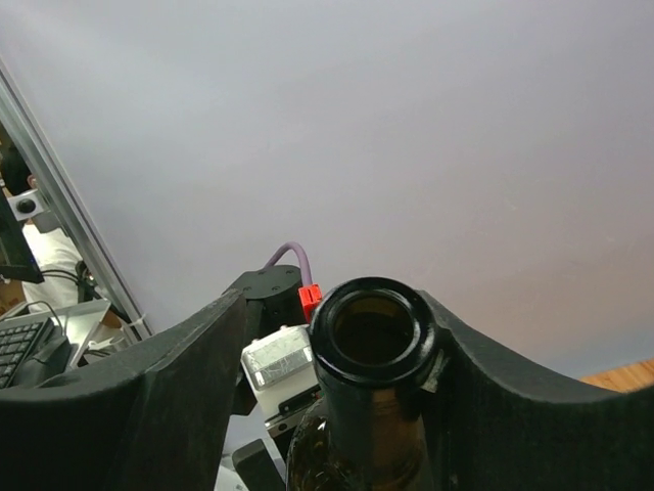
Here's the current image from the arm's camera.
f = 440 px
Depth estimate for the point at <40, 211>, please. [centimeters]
69.3 cm.
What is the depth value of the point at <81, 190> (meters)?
0.711 m.
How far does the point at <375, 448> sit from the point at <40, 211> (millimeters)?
732 mm.
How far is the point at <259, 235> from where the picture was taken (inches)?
28.5 in.
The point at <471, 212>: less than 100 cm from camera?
Yes.
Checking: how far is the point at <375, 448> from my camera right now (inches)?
5.3 in.
